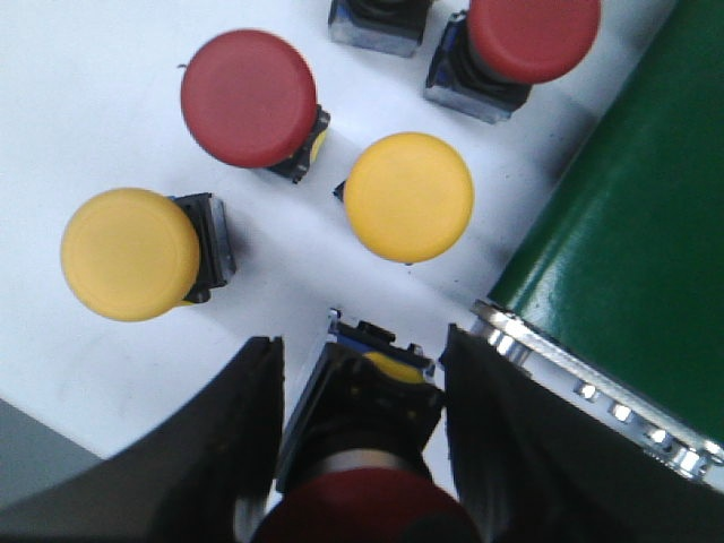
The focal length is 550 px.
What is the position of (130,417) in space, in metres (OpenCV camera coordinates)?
(-0.098, 0.073, 0.237)

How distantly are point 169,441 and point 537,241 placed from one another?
0.429 feet

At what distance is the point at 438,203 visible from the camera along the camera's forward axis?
162 mm

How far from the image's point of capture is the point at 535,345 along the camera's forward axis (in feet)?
0.554

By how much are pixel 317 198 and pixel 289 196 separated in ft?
0.039

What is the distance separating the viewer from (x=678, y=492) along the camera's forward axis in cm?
6.5

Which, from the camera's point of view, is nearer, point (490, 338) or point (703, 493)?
point (703, 493)

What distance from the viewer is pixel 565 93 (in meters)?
0.236

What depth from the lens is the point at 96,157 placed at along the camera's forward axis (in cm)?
22.9

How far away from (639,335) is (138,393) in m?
0.195

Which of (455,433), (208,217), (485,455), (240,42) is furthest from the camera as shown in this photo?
(208,217)

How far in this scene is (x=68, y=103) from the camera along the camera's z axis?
22.8 centimetres

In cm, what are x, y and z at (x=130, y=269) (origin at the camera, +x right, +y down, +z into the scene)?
(-6.6, 0.7, 15.8)

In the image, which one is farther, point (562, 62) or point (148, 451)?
point (562, 62)

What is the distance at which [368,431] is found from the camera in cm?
11.2

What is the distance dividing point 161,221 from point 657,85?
153 millimetres

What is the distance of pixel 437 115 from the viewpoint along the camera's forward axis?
9.24 inches

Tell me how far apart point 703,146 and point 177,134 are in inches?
7.51

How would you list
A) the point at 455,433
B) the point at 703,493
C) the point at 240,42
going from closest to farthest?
the point at 703,493 < the point at 455,433 < the point at 240,42

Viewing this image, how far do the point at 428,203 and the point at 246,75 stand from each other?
0.208 feet

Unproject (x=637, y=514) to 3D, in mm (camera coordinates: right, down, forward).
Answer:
(30, 29, 60)

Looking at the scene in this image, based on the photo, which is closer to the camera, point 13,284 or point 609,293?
point 609,293

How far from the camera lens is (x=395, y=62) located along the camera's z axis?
0.762 feet
